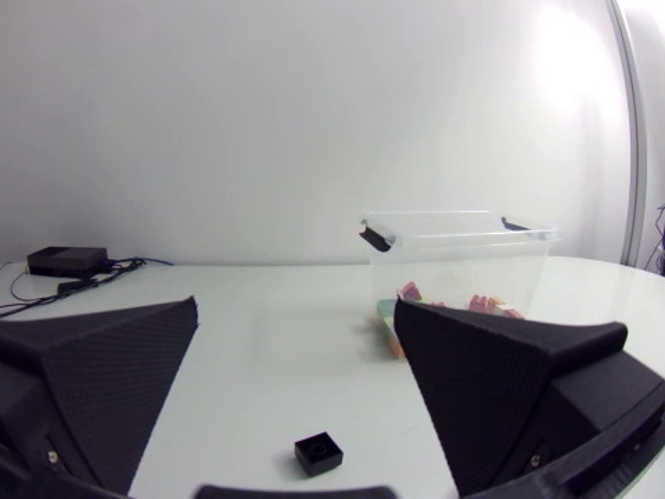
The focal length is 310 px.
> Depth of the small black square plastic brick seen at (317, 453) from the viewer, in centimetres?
22.9
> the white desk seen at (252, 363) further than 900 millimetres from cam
no
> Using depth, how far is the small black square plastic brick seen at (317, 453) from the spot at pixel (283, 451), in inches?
1.7
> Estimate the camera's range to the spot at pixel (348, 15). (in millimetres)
658
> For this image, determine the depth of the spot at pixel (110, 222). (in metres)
0.723
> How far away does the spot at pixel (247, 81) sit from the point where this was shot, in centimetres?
67.6
